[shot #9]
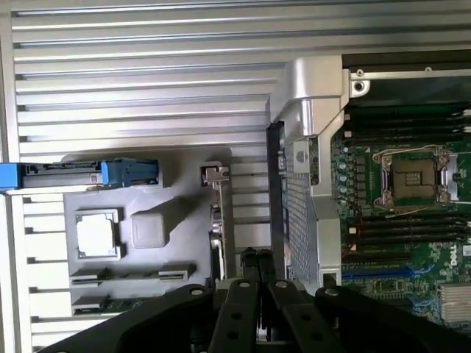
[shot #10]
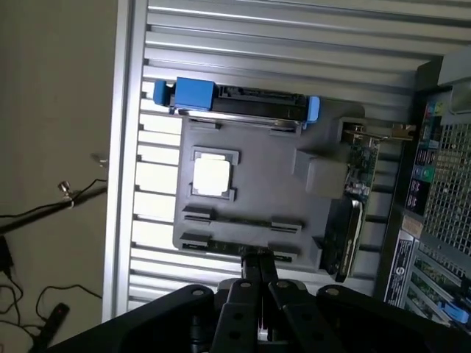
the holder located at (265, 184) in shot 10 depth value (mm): 359
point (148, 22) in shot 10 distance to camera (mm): 350
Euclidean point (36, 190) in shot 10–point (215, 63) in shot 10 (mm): 1270
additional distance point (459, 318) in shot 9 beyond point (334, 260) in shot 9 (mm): 146
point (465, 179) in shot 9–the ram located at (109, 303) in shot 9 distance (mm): 473
